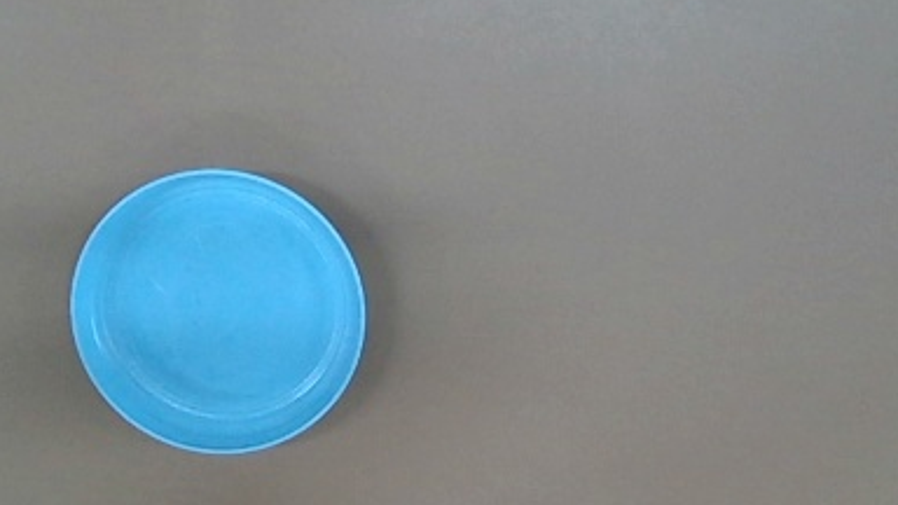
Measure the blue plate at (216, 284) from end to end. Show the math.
True size ≈ 19.6 cm
Edges: (71, 312), (363, 312)
Size in the image = 363 − 71 = 292 px
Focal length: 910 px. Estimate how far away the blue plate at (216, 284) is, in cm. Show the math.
Depth = focal length × true size / size in the image = 910 × 19.6 / 292 = 61.1 cm
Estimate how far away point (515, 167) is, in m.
0.61
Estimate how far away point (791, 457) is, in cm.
65.0
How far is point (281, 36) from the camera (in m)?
0.60
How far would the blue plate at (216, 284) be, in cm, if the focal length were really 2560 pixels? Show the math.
Depth = focal length × true size / size in the image = 2560 × 19.6 / 292 = 171.8 cm
